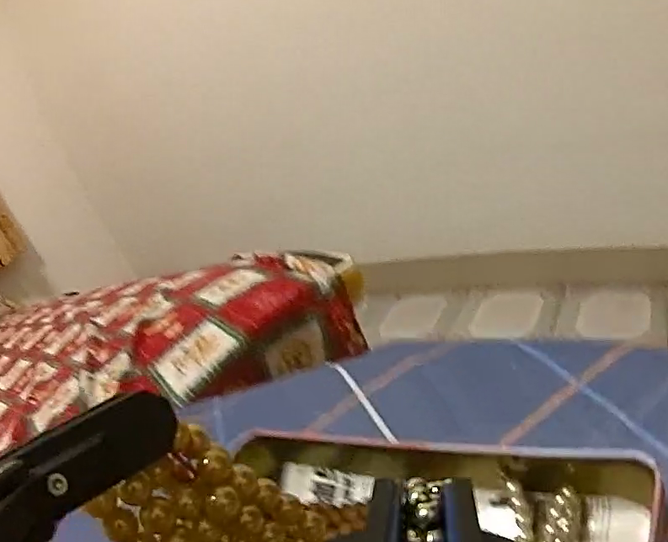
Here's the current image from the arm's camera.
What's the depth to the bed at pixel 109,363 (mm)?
528 millimeters

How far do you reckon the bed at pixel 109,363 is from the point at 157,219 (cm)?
163.2 centimeters

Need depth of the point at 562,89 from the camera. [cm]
106.2 centimeters

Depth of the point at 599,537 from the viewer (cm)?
16.0 centimeters

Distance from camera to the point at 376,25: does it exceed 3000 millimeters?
no

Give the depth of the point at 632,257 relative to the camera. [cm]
118.7 centimeters

